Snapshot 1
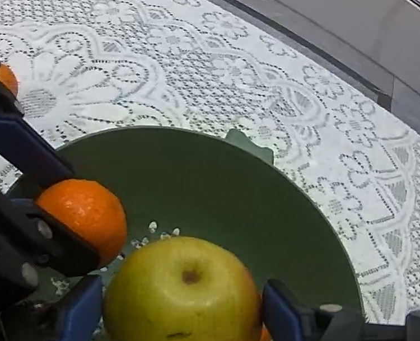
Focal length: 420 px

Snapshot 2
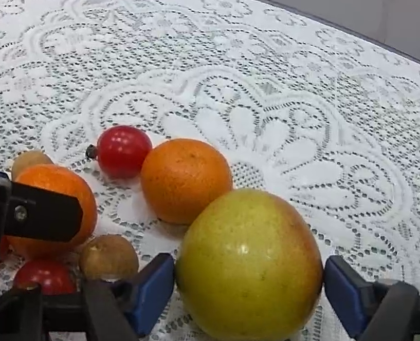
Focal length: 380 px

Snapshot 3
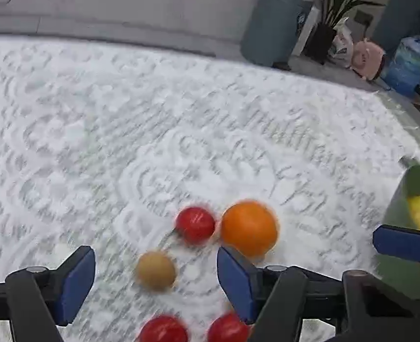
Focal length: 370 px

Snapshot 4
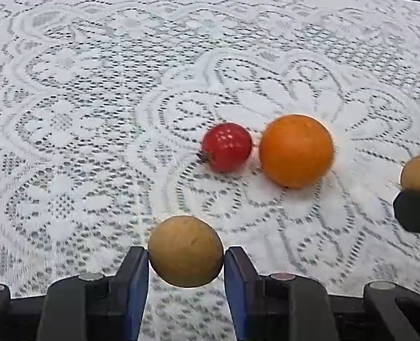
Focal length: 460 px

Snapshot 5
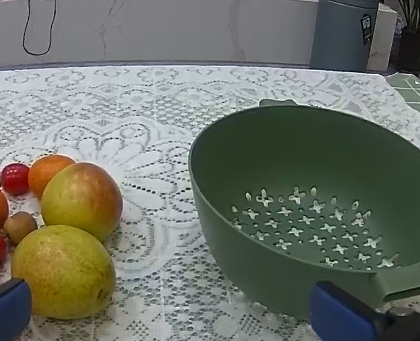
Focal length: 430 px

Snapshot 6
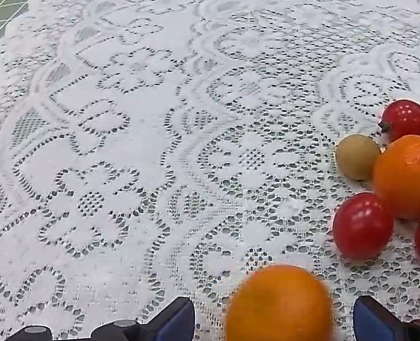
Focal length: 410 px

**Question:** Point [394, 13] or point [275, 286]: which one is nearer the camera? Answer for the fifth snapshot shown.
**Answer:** Point [275, 286]

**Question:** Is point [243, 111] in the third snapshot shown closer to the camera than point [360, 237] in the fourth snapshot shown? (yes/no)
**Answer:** No

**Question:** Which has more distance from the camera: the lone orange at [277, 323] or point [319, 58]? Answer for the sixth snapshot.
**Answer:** Point [319, 58]

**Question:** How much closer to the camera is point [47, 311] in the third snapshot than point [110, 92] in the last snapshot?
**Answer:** 23 cm

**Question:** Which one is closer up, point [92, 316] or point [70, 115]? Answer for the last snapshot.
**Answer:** Point [92, 316]

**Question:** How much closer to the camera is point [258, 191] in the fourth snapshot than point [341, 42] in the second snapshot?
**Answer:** 14 cm

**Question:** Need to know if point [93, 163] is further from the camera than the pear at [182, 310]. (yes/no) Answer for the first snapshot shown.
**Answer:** Yes

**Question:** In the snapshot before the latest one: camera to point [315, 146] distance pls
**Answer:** ~39 cm

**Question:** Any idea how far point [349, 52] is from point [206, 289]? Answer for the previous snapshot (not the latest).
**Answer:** ~156 cm

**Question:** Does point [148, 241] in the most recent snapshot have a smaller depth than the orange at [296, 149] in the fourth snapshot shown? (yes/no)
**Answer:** Yes

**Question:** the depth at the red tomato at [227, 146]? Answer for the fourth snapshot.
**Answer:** ~27 cm

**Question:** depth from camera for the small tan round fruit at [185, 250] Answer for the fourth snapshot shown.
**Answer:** ~15 cm

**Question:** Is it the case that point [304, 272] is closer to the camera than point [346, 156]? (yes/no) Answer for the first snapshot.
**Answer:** Yes

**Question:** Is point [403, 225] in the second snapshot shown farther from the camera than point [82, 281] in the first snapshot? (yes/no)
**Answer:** Yes

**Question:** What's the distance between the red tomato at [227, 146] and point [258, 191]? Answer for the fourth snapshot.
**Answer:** ~3 cm

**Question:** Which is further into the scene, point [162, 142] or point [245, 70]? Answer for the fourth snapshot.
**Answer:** Point [245, 70]

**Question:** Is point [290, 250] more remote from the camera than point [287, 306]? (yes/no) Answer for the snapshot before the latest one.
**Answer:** Yes

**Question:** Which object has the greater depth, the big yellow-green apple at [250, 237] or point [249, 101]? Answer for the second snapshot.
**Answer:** Point [249, 101]

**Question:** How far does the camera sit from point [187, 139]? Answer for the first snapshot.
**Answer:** ~25 cm

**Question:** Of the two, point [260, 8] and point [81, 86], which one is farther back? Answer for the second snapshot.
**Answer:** Point [260, 8]

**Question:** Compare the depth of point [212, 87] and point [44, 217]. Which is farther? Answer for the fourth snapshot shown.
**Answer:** Point [212, 87]

